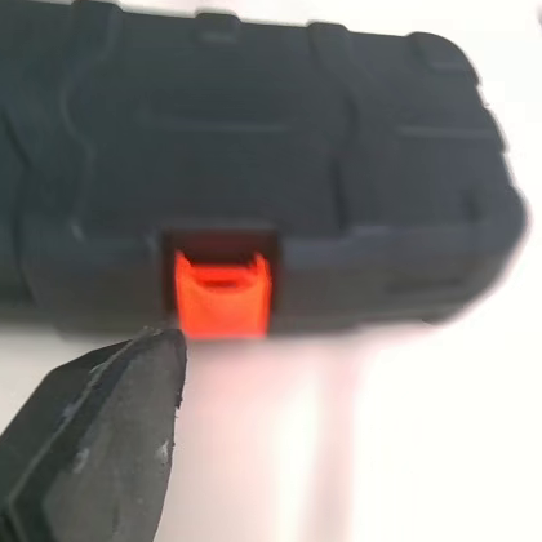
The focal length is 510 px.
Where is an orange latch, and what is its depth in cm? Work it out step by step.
Position in the image: (223, 301)
Edge pixels: (177, 296), (270, 297)
Apparent span = √((270 - 177)² + (297 - 296)²) = 93 px
Physical span ≈ 2.9 cm
Depth = focal length · physical span / apparent span = 510 · 2.9 / 93 = 15.9 cm
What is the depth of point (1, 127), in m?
0.16
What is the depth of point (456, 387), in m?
0.21
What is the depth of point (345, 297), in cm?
17.8
